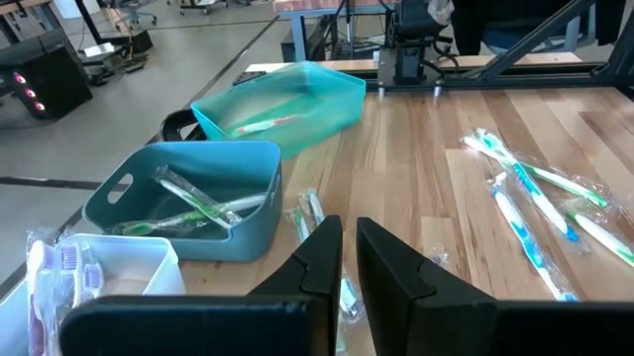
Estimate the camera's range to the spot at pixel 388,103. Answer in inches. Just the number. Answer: 24.3
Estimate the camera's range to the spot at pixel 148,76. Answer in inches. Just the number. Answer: 138.2
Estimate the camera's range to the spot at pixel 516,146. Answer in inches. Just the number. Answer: 18.6
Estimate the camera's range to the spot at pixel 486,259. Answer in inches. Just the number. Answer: 13.1
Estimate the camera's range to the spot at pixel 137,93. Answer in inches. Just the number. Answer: 124.6
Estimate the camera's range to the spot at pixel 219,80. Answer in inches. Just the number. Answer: 124.7
